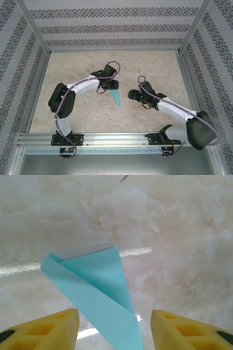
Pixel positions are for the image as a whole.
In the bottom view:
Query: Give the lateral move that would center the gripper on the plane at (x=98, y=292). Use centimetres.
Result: 1.7 centimetres to the left
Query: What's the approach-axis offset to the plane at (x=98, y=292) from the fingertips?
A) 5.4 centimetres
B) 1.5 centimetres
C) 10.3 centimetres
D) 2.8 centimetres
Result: A
